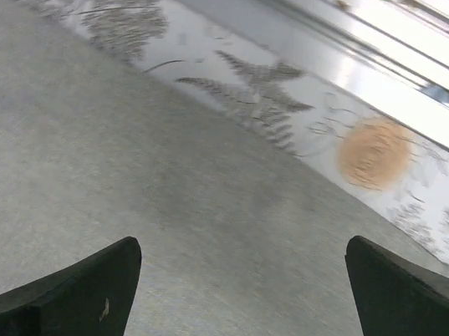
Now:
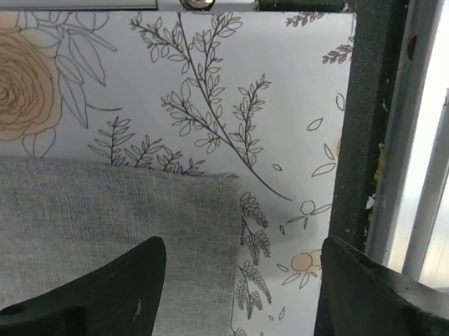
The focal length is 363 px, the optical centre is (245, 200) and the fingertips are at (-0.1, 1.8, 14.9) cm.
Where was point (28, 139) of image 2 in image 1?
[362, 188]
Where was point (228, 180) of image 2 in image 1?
out of view
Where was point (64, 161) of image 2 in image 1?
[371, 210]
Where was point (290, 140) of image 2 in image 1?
out of view
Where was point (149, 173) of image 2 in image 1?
[412, 242]
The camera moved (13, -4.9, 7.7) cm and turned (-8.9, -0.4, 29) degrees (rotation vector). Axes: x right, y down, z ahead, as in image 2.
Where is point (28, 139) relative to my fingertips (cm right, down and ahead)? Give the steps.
Same point in image 1: (362, 188)
Lens distortion: small
Without the rotation = (362, 188) rotated by (8.9, 0.4, -29) degrees = (333, 75)
Disparity in x = 333 − 28 = 305 px
Pixels from centre = 333 − 245 = 88 px
Depth = (focal length × move right − pixels from centre × move ahead) ÷ disparity = (363 × 13 − 88 × 7.7) ÷ 305 = (4719 − 677.6) ÷ 305 = 4041.4 ÷ 305 = 13.3 cm
Right of the camera = (x − centre x) × depth ÷ focal length = (28 − 245) × 13.3 ÷ 363 = -8.0 cm
Down from the camera = (y − centre y) × depth ÷ focal length = (139 − 200) × 13.3 ÷ 363 = -2.2 cm
Offset = (right, down, depth) − fingertips = (-8.0, -2.2, 13.3) − (-0.1, 1.8, 14.9) = (-7.9, -4.0, -1.6) cm
Between the fingers? no
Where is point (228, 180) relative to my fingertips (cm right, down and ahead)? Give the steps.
Same point in image 1: out of view, so can't triangulate
Depth by eye ≈ 14.2 cm
Right of the camera = (x − centre x) × depth ÷ focal length = (228 − 245) × 14.2 ÷ 363 = -0.7 cm
Down from the camera = (y − centre y) × depth ÷ focal length = (180 − 200) × 14.2 ÷ 363 = -0.8 cm
Offset = (right, down, depth) − fingertips = (-0.7, -0.8, 14.2) − (-0.1, 1.8, 14.9) = (-0.6, -2.6, -0.7) cm
Between the fingers? no
